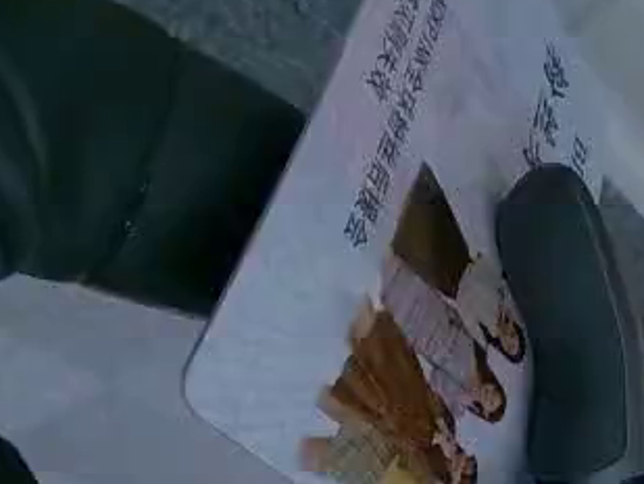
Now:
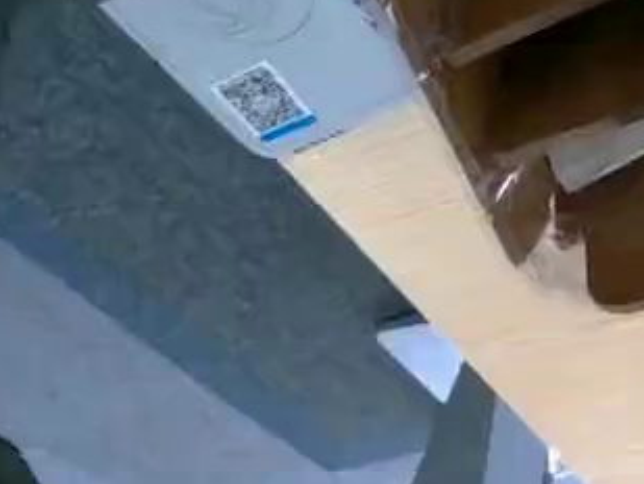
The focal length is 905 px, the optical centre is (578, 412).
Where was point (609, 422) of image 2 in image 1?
out of view
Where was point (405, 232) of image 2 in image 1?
out of view
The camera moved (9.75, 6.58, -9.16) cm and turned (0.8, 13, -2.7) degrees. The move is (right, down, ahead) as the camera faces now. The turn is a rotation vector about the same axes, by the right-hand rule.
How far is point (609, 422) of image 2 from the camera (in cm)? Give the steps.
In image 1: out of view, so can't triangulate
Estimated depth ≈ 51.0 cm
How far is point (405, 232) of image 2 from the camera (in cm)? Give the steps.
In image 1: out of view, so can't triangulate
Estimated depth ≈ 37.1 cm
